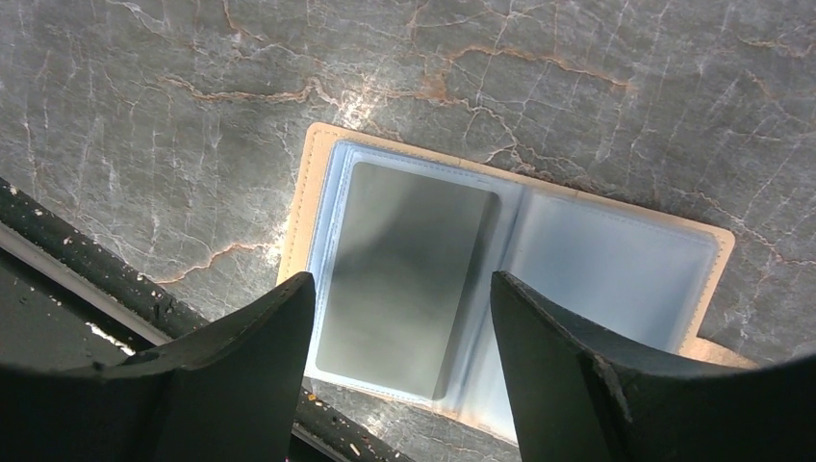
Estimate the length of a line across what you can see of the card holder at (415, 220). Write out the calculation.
True size ≈ 10.3 cm
Edge pixels: (459, 419), (523, 177)
Size in the image = √((523 − 459)² + (419 − 177)²) = 250 px
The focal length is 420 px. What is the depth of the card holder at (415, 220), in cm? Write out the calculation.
Distance from the camera = focal length × true size / size in the image = 420 × 10.3 / 250 = 17.3 cm
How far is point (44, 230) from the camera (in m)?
0.19
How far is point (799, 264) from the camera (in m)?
0.15
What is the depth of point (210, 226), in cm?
17.4
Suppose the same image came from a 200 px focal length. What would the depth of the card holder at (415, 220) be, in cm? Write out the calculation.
Distance from the camera = focal length × true size / size in the image = 200 × 10.3 / 250 = 8.2 cm
